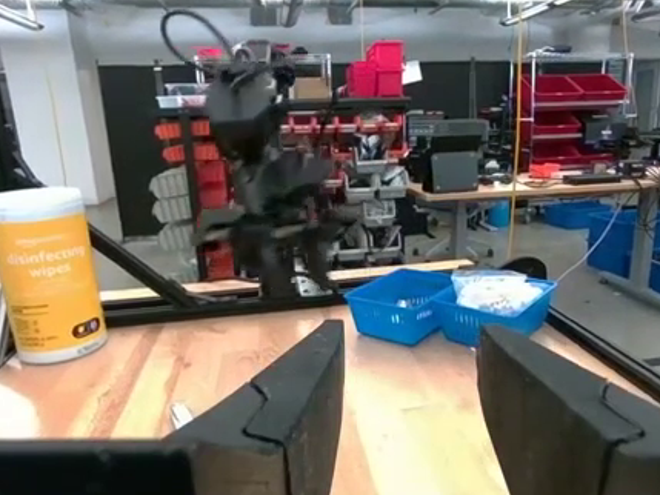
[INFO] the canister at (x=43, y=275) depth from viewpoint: 0.620 metres
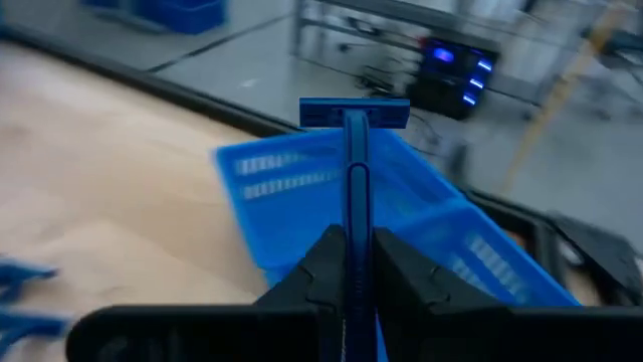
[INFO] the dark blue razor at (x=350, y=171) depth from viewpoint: 0.105 metres
